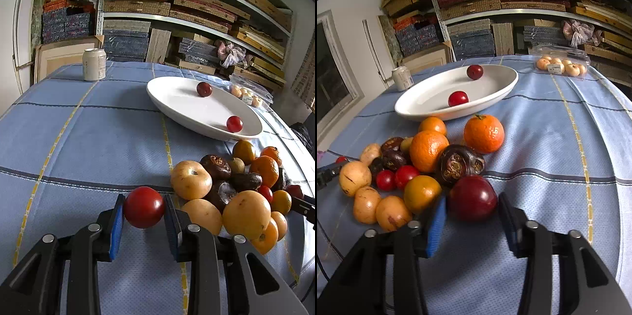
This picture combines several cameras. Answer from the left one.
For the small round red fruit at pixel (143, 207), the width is 30mm.
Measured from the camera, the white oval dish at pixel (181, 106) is 292mm away.
